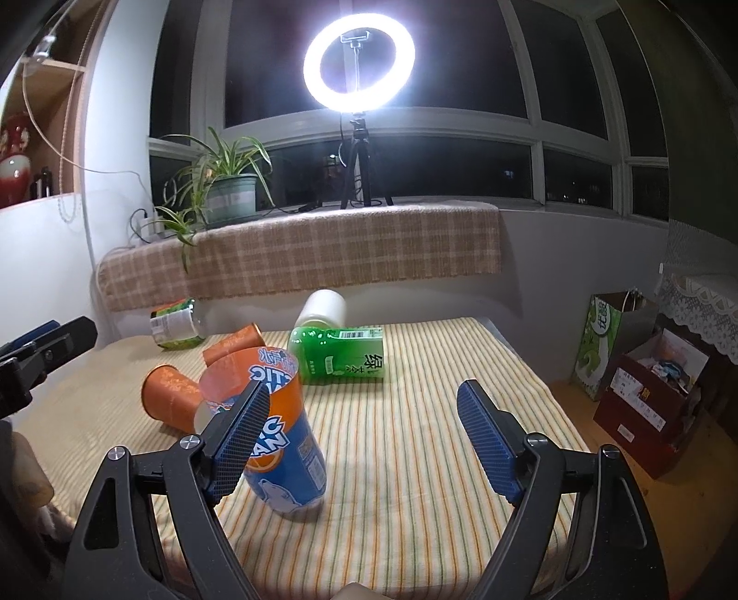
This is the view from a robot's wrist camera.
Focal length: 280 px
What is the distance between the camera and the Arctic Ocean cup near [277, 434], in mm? Around 149 millimetres.
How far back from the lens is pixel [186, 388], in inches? Around 9.9 inches.
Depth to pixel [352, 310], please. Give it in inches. Around 20.8 inches.
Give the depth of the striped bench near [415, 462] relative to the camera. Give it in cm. Around 22.5 centimetres.
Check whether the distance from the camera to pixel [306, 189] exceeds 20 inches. Yes.
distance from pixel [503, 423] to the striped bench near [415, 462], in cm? Around 17.6 centimetres.
